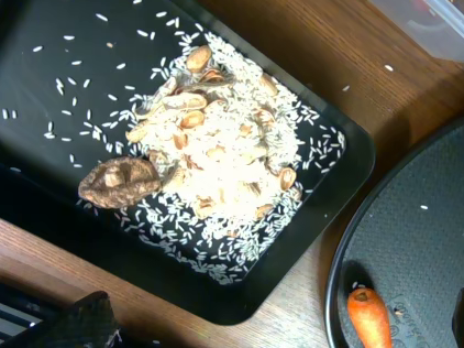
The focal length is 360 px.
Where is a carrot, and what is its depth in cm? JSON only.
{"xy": [367, 311], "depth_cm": 31.6}
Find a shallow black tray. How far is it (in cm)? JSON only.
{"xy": [30, 197], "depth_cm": 25.6}
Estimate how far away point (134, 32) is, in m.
0.238
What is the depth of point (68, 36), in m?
0.234
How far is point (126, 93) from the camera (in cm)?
25.0
